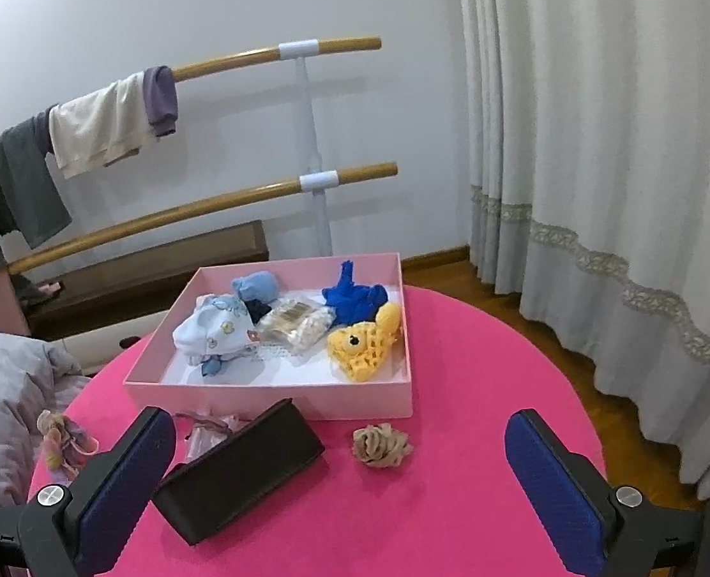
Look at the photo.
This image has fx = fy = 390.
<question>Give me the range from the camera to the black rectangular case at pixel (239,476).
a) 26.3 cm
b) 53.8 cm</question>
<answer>a</answer>
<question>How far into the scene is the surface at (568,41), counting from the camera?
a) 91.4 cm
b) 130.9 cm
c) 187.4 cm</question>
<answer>a</answer>
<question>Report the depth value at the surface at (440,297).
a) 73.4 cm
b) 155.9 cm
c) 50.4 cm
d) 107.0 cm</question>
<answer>c</answer>
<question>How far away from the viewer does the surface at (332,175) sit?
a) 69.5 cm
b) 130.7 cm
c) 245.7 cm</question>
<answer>b</answer>
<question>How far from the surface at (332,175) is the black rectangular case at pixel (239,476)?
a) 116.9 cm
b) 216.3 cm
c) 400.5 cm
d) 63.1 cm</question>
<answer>a</answer>
